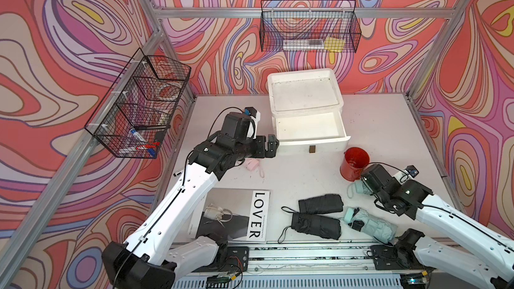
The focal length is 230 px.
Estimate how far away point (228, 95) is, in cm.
125.5
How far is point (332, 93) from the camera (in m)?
0.898
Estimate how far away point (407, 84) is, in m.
1.229
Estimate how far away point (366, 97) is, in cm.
124.4
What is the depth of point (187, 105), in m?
1.240
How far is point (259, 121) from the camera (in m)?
0.697
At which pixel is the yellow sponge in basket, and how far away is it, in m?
(331, 43), 0.926 m
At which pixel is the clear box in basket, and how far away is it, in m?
(305, 44), 0.828 m
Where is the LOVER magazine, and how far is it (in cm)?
(241, 214), 80.6 cm
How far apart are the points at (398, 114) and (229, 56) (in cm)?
87.6
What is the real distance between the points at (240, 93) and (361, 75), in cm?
64.5
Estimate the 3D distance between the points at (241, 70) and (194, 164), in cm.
74.8
